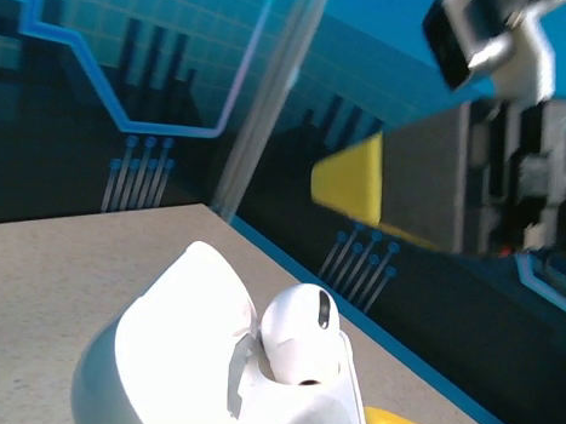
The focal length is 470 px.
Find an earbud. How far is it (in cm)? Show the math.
Location: (299, 324)
Edges: (262, 340), (338, 329)
Size in the image = √((338 − 262)² + (340 − 329)²) = 77 px
Physical size ≈ 1.4 cm
Depth = focal length × physical size ÷ size in the image = 470 × 1.4 ÷ 77 = 8.5 cm
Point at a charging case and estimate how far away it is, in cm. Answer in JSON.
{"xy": [178, 400], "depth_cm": 6.1}
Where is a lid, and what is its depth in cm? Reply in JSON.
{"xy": [178, 336], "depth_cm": 7.0}
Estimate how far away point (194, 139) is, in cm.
82.4
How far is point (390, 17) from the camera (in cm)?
74.9
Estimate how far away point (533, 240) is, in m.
0.190
